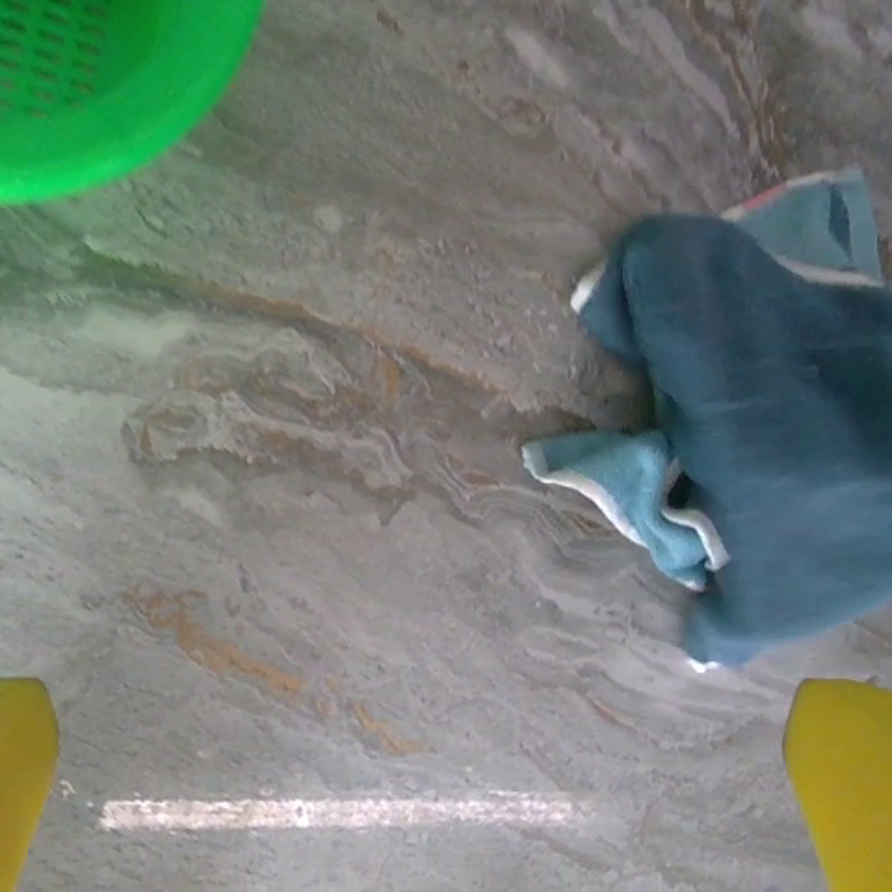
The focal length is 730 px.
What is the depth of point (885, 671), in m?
0.349
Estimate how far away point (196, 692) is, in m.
0.258
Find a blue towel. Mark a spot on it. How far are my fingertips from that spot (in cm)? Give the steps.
Where the fingertips would meet: at (418, 721), depth ≈ 9.3 cm
Blue towel: at (805, 472), depth ≈ 24.1 cm
Forward = object depth − fingertip depth = 24.1 − 9.3 = 14.8 cm
Right of the fingertips ≈ 13.1 cm
Down from the fingertips ≈ -2.6 cm
Distance = √(forward² + right² + down²) = √(14.8² + 13.1² + (-2.6)²) = 19.9 cm
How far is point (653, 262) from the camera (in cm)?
27.1
